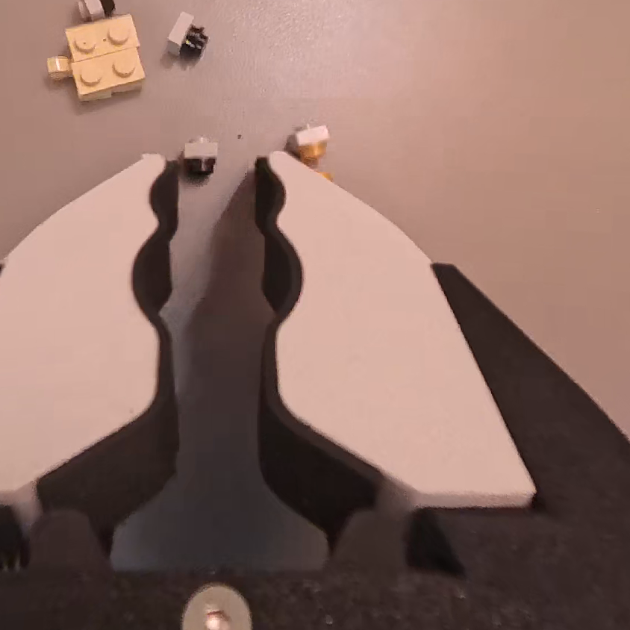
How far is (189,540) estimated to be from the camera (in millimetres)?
149

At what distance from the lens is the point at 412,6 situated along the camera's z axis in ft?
0.498

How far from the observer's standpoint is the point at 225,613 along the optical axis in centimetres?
5.7

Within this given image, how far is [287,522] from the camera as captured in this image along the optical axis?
155mm

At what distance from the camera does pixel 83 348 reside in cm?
7.8

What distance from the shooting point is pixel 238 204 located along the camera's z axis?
14.5 centimetres

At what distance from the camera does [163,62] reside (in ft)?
0.448

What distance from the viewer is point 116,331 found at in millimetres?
81
